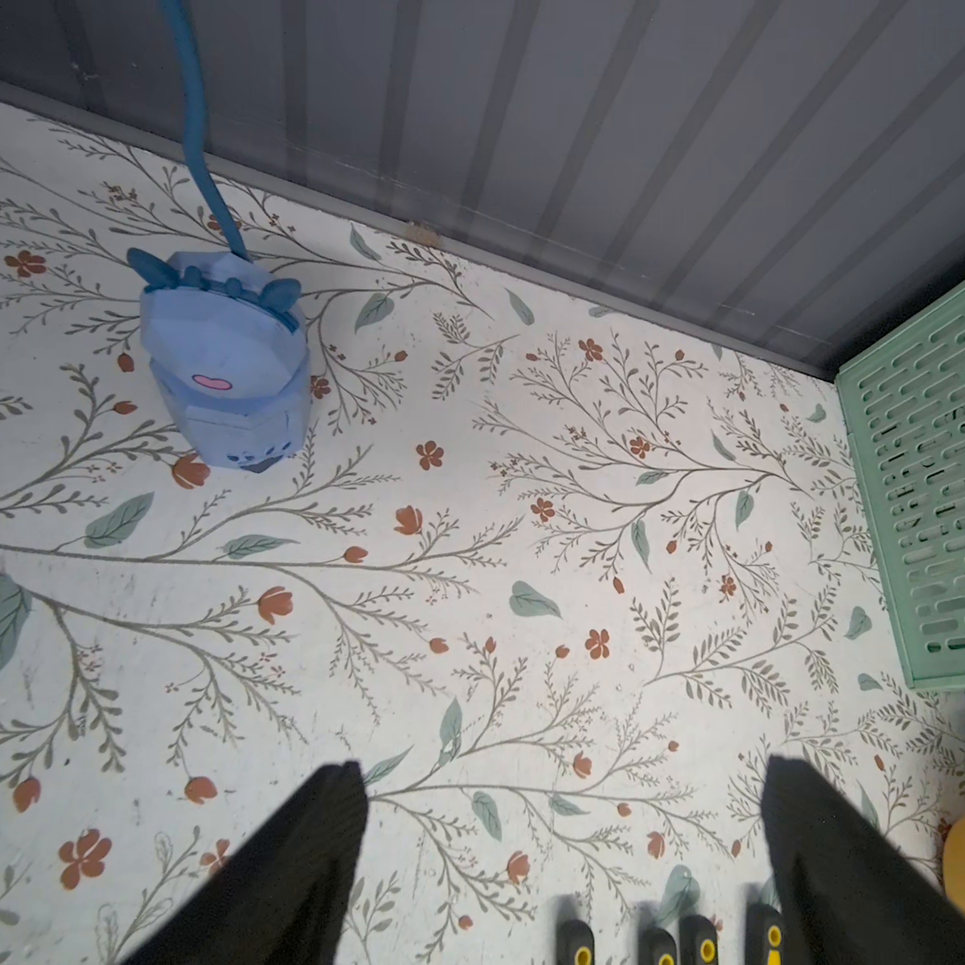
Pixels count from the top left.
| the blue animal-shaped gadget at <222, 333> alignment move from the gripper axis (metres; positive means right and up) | [-0.120, 0.045] |
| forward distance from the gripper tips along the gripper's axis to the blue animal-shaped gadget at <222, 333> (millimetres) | 134 |
